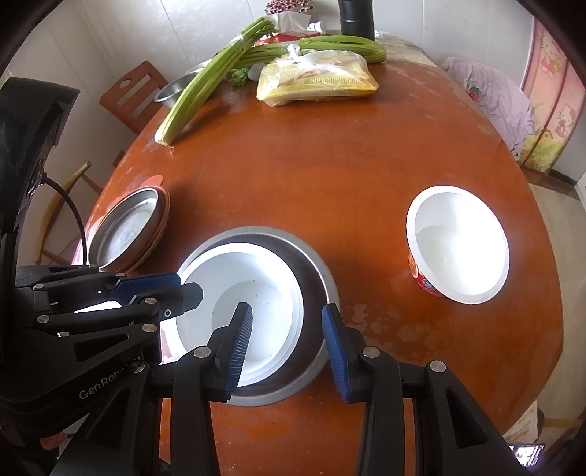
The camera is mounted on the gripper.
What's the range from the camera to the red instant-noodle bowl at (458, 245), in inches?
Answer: About 7.2 inches
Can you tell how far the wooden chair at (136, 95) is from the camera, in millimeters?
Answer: About 733 millimeters
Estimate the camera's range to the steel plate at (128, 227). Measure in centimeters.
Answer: About 26.1 centimeters
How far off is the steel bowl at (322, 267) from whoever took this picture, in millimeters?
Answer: About 165 millimeters
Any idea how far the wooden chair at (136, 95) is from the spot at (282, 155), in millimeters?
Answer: About 1091 millimeters
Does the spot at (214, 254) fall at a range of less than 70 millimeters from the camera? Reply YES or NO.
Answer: NO
